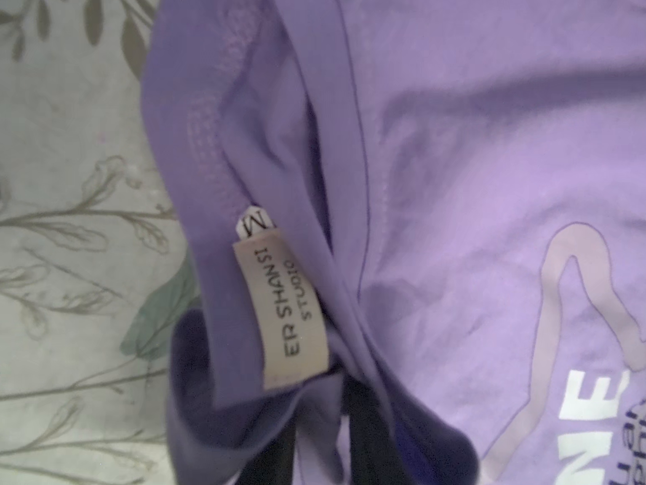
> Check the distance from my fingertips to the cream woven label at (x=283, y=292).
About 0.042 m from the cream woven label at (x=283, y=292).
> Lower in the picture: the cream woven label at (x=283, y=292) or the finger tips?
The finger tips are lower in the picture.
